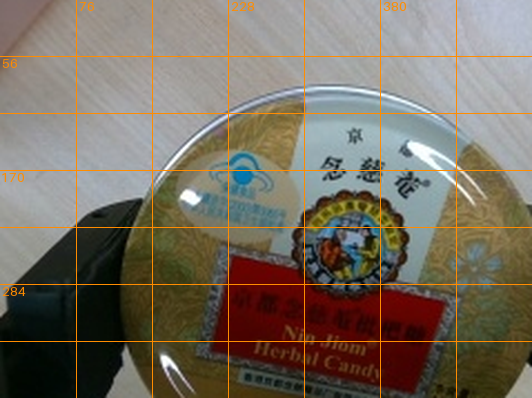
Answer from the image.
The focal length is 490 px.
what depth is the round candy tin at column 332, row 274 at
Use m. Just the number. 0.067
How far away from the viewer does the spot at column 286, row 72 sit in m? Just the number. 0.164
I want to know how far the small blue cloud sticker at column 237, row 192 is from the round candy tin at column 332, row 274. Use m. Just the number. 0.017
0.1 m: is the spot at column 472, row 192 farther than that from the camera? no
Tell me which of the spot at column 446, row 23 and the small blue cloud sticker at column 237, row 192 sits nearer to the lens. small blue cloud sticker at column 237, row 192
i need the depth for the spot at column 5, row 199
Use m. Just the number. 0.176
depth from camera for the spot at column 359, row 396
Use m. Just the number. 0.070
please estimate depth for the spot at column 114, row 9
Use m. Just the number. 0.160
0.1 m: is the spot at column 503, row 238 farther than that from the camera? no
